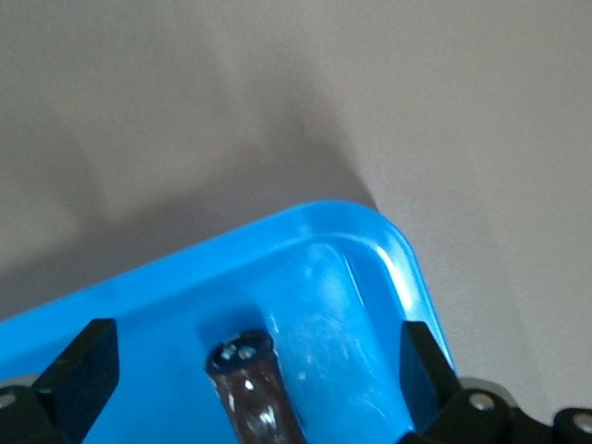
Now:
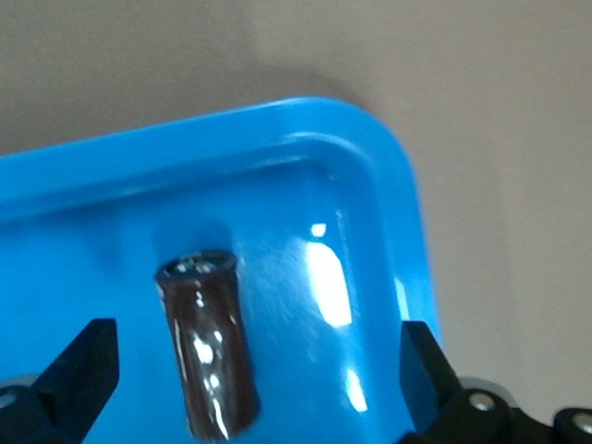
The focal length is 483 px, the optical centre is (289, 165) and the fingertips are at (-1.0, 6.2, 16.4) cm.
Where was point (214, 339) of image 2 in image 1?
[265, 415]
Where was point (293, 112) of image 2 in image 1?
[300, 217]
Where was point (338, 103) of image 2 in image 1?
[337, 202]
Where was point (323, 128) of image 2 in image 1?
[329, 226]
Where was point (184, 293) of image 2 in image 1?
[233, 382]
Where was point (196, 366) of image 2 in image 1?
[254, 439]
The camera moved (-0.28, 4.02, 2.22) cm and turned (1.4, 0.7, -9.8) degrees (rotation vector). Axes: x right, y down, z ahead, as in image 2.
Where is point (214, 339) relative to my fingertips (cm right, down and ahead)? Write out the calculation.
In image 1: (265, 415)
Lens distortion: small
With the camera's turn undone = (265, 415) rotated by (-1.4, -0.7, 9.8) degrees = (215, 422)
Parallax in y = 422 - 339 = 83 px
Pixels from centre = 422 - 165 = 257 px
Depth = (focal length * move down - pixels from centre * move ahead) / parallax = (483 * 4.02 - 257 * 2.22) / 83 = (1941.66 - 570.54) / 83 = 1371.12 / 83 = 16.5 cm
Right of the camera = (x - centre x) * depth / focal length = (214 - 289) * 16.5 / 483 = -2.6 cm
Down from the camera = (y - centre y) * depth / focal length = (339 - 165) * 16.5 / 483 = 5.9 cm
From the fingertips = (right, down, depth) - fingertips = (-2.6, 5.9, 16.5) - (-1.0, 6.2, 16.4) = (-1.6, -0.3, 0.1) cm
Between the fingers? yes
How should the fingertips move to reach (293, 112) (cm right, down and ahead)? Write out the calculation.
In image 1: (300, 217)
Lens distortion: small
With the camera's turn undone = (300, 217) rotated by (-1.4, -0.7, 9.8) degrees = (284, 230)
Parallax in y = 230 - 112 = 118 px
Pixels from centre = 230 - 165 = 65 px
Depth = (focal length * move down - pixels from centre * move ahead) / parallax = (483 * 4.02 - 65 * 2.22) / 118 = (1941.66 - 144.3) / 118 = 1797.36 / 118 = 15.2 cm
Right of the camera = (x - centre x) * depth / focal length = (293 - 289) * 15.2 / 483 = 0.1 cm
Down from the camera = (y - centre y) * depth / focal length = (112 - 165) * 15.2 / 483 = -1.7 cm
From the fingertips = (right, down, depth) - fingertips = (0.1, -1.7, 15.2) - (-1.0, 6.2, 16.4) = (1.1, -7.9, -1.2) cm
Between the fingers? no
